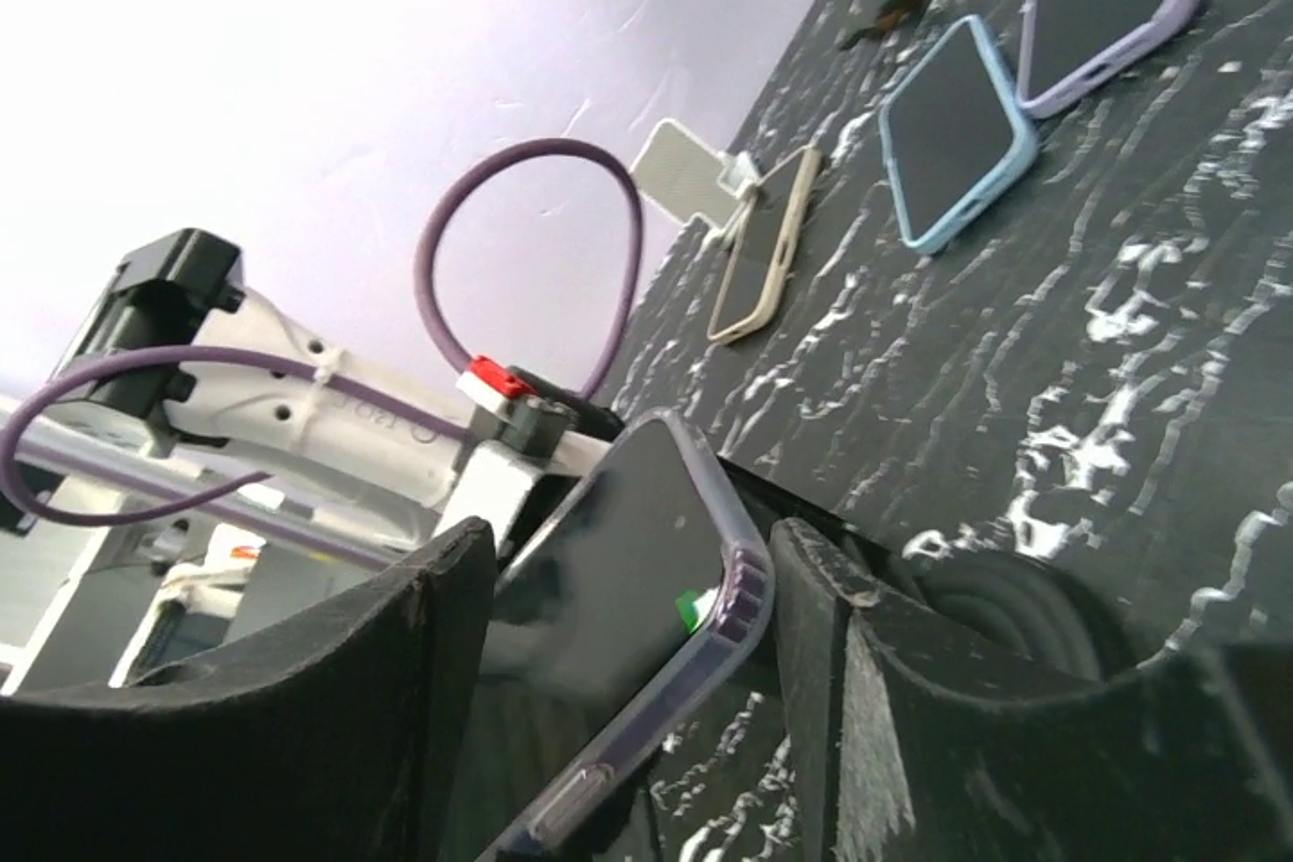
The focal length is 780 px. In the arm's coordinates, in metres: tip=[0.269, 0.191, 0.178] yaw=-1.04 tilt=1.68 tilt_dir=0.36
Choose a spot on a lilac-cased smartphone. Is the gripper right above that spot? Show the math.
Lilac-cased smartphone: at (681, 647)
Spot straight below the gripper: (1153, 764)
Offset right in the picture ≈ -0.008 m
Offset up in the picture ≈ -0.015 m, after correcting for the viewing angle (in raw pixels, the point is above the landing spot)
Picture right, in the arm's axes = (cos(yaw), sin(yaw)) = (cos(-1.04), sin(-1.04)) = (0.506, -0.862)
Picture up, in the arm's axes = (-sin(yaw), cos(yaw)) = (0.862, 0.506)
Move = offset right × picture right + offset up × picture up = -0.008 × (0.506, -0.862) + (-0.015) × (0.862, 0.506) = (-0.017, -0.001) m
New position = tip + move = (0.269, 0.191) + (-0.017, -0.001) = (0.252, 0.190) m
Length of the move = √((-0.017)² + (-0.001)²) = 0.017 m
Lined up (within 0.02 m)? 0.017 < 0.02, so yes
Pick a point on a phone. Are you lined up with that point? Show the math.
Phone: at (956, 126)
Spot straight below the gripper: (1153, 764)
Offset right in the picture ≈ 0.074 m, after correcting for the viewing angle (in raw pixels, the point is left of the landing spot)
Offset up in the picture ≈ 0.310 m
Picture right, in the arm's axes = (cos(yaw), sin(yaw)) = (cos(-1.04), sin(-1.04)) = (0.506, -0.862)
Picture up, in the arm's axes = (-sin(yaw), cos(yaw)) = (0.862, 0.506)
Move = offset right × picture right + offset up × picture up = 0.074 × (0.506, -0.862) + 0.310 × (0.862, 0.506) = (0.305, 0.093) m
New position = tip + move = (0.269, 0.191) + (0.305, 0.093) = (0.574, 0.284) m
Length of the move = √(0.305² + 0.093²) = 0.319 m
Lined up (within 0.02 m)? 0.319 ≥ 0.02, so no
